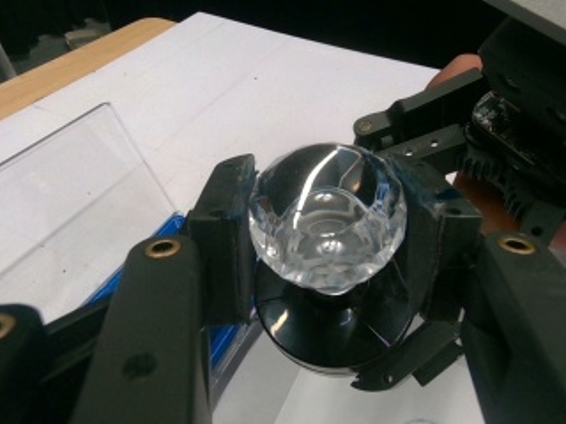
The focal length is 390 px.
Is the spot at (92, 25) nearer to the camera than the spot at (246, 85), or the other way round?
The spot at (246, 85).
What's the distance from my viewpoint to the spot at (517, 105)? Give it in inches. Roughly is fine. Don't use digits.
Five inches.
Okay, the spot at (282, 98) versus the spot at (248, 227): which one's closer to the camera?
The spot at (248, 227).
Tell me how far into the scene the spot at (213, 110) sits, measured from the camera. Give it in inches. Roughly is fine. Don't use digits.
Fifteen inches.
